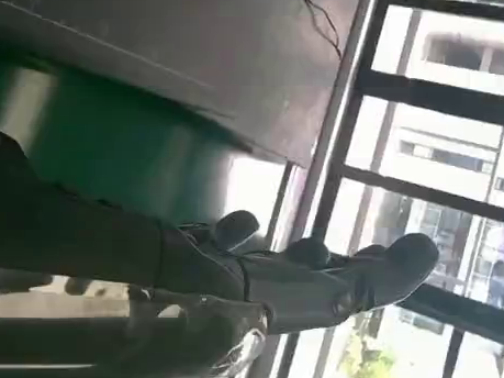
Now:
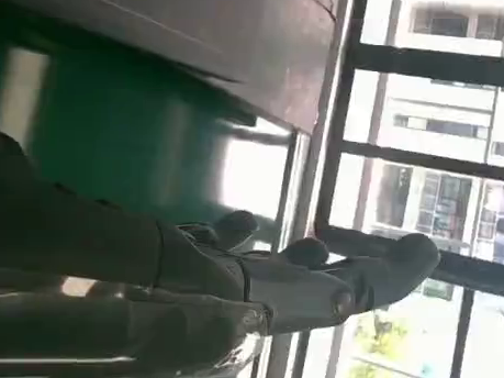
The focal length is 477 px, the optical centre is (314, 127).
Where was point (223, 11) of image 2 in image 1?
[220, 47]
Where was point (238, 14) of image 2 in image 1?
[237, 50]
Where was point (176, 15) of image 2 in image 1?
[169, 53]
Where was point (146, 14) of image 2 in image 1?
[137, 53]
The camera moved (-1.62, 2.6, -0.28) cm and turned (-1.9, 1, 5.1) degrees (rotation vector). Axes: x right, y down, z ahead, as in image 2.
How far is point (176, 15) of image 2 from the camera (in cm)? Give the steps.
Match in image 1: (169, 53)
Lens distortion: small
Corrected for the turn = (169, 53) rotated by (1.9, -1, -5.1) degrees = (152, 50)
Disparity in y = 50 - 15 = 35 px
Pixels from centre = 50 - 127 = -77 px
Depth = (focal length · move down - pixels from centre · move ahead) / disparity = (477 · 2.6 - (-77) · (-0.28)) / 35 = (1240.2 - 21.56) / 35 = 1218.64 / 35 = 34.8 cm
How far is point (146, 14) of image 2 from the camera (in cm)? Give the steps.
Match in image 1: (137, 53)
Lens distortion: small
Corrected for the turn = (137, 53) rotated by (1.9, -1, -5.1) degrees = (120, 53)
Disparity in y = 53 - 14 = 39 px
Pixels from centre = 53 - 127 = -74 px
Depth = (focal length · move down - pixels from centre · move ahead) / disparity = (477 · 2.6 - (-74) · (-0.28)) / 39 = (1240.2 - 20.72) / 39 = 1219.48 / 39 = 31.3 cm
